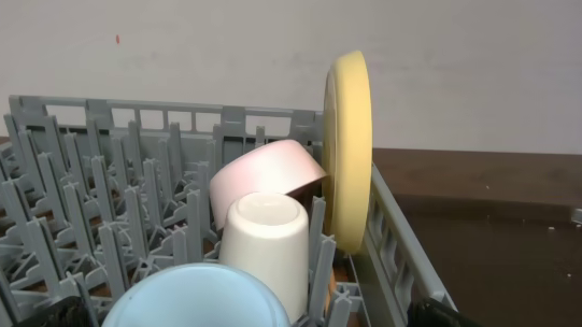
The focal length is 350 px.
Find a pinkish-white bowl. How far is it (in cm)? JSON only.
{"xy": [279, 167], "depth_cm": 29.9}
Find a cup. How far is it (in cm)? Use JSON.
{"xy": [264, 242], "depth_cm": 22.8}
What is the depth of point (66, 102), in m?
0.48
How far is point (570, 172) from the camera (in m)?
0.55
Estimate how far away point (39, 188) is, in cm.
42.6
